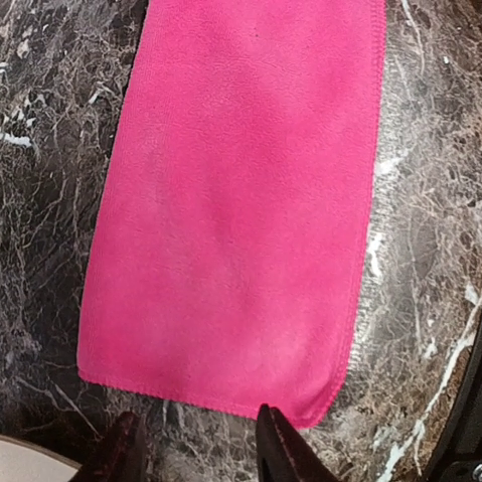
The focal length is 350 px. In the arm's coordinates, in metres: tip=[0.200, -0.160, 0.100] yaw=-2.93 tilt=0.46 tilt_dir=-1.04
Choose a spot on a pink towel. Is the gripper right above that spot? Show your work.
Pink towel: pixel (219, 303)
Where the gripper would land: (224, 345)
Gap right in the image ≈ -0.002 m
Gap up in the image ≈ 0.022 m
Image right, in the arm's axes = (cos(yaw), sin(yaw)) = (cos(-2.93), sin(-2.93)) = (-0.978, -0.210)
Image up, in the arm's axes = (-sin(yaw), cos(yaw)) = (0.210, -0.978)
Move = gap right × image right + gap up × image up = -0.002 × (-0.978, -0.210) + 0.022 × (0.210, -0.978) = (0.007, -0.021) m
Target = tip + move = (0.200, -0.160) + (0.007, -0.021) = (0.207, -0.181) m
Distance to move = √(0.007² + (-0.021)²) = 0.022 m
Lined up (within 0.02 m)? 0.022 ≥ 0.02, so no
